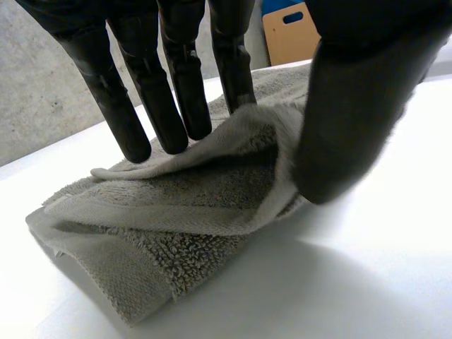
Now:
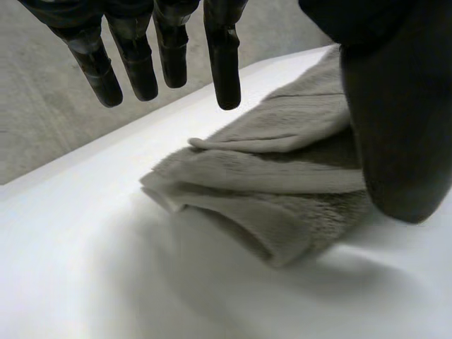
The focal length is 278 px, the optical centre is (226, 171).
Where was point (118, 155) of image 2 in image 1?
[23, 184]
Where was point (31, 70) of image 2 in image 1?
out of view
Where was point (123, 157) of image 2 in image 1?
[27, 186]
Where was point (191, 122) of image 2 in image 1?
[111, 146]
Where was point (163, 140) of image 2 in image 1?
[77, 167]
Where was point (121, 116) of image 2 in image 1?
[36, 139]
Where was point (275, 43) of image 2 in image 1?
[209, 65]
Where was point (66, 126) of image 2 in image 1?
out of view
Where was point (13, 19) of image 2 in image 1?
out of view
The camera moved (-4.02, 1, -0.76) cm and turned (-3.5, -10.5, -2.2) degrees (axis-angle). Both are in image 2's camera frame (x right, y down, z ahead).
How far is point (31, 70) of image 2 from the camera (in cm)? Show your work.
Same point in image 1: out of view, so can't triangulate
Depth by eye ≈ 53.5 cm
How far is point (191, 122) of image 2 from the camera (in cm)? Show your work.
Same point in image 1: (111, 146)
Lens distortion: small
Corrected for the turn = (111, 146) rotated by (3.5, 10.5, 2.2) degrees = (168, 127)
Parallax in x = 168 − 191 = -23 px
Pixels from centre = 168 − 226 = -58 px
Depth = (focal length × move right − pixels from centre × move ahead) ÷ parallax = (278 × (-4.02) − (-58) × (-0.76)) ÷ (-23) = (-1117.56 − 44.08) ÷ (-23) = -1161.64 ÷ (-23) = 50.5 cm
